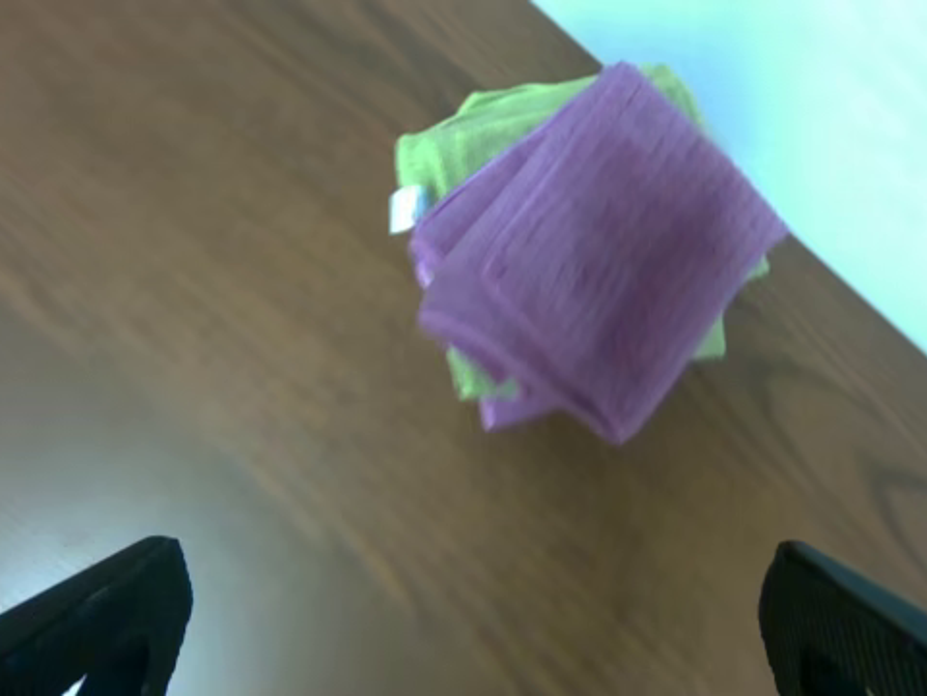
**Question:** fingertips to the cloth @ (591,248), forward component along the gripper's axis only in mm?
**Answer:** 199 millimeters

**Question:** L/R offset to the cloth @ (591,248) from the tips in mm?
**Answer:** 54 millimeters to the right

